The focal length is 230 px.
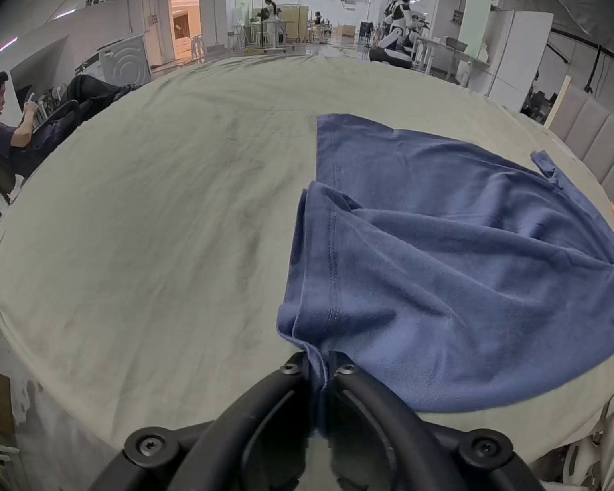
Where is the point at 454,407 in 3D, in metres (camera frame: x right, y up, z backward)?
(0.086, -0.096, -0.093)

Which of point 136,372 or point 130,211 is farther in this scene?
point 130,211

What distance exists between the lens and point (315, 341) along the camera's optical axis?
115mm

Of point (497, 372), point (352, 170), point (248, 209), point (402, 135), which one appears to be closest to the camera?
point (497, 372)

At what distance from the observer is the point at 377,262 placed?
0.135 meters

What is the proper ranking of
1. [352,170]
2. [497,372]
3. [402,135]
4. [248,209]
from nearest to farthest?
[497,372]
[248,209]
[352,170]
[402,135]

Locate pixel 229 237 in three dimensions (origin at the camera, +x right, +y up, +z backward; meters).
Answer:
(-0.056, 0.006, -0.161)

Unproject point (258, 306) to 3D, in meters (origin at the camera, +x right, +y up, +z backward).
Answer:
(-0.029, -0.036, -0.131)

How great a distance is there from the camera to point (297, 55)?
69.8cm

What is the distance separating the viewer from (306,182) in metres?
0.198

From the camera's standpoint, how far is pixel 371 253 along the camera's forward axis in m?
0.139

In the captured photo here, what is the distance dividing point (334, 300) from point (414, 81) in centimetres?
73.3

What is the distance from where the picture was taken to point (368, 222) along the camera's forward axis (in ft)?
0.517

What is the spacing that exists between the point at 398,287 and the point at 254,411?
0.339 ft

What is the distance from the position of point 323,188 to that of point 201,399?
0.160 meters

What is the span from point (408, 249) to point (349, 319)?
0.062 metres

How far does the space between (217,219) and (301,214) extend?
6.7cm

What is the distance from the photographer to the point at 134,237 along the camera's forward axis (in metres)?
0.162

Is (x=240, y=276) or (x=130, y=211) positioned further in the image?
(x=130, y=211)

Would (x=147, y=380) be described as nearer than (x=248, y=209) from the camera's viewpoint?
Yes

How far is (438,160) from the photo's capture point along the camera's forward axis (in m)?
0.223

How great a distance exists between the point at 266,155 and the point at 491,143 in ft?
1.328

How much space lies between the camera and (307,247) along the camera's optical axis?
143 mm
